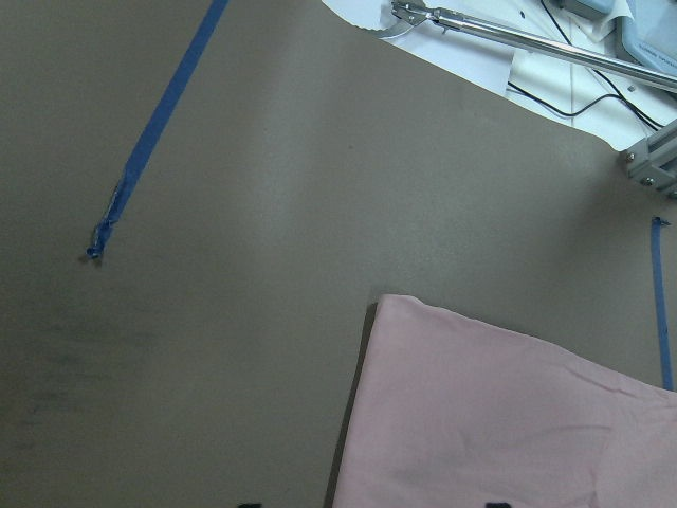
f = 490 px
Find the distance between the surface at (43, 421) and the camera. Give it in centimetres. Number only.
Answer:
22.4
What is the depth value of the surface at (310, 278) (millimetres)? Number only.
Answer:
298
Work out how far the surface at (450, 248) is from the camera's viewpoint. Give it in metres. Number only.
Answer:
0.344
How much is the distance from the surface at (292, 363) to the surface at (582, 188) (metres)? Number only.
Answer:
0.295
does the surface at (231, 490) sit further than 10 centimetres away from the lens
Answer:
Yes
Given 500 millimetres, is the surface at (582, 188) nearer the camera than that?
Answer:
Yes
